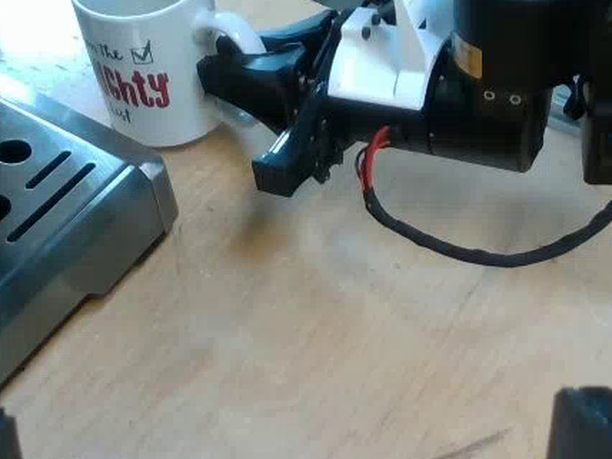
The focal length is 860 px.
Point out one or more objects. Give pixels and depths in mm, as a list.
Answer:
- white mug (139, 39): 469 mm

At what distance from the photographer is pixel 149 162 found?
1.519ft

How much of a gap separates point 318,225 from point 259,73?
10.7 centimetres

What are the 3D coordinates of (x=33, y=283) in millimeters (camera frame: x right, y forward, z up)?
(-128, 401, -25)

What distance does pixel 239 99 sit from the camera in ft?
1.60

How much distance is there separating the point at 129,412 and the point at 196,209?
14.4cm

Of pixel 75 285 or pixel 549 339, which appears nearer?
pixel 75 285

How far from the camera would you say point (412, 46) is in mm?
402

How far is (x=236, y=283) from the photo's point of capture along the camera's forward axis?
0.48 m

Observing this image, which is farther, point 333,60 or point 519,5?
point 333,60

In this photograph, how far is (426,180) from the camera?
563 millimetres

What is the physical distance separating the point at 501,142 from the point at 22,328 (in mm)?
238

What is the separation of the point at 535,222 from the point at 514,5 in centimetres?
22.9

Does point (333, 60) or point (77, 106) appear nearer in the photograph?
point (333, 60)

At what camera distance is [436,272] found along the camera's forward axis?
0.51 metres

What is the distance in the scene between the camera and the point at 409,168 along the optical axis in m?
0.57

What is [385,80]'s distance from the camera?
1.362 ft

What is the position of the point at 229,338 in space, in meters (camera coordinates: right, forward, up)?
(-0.041, 0.459, -0.058)
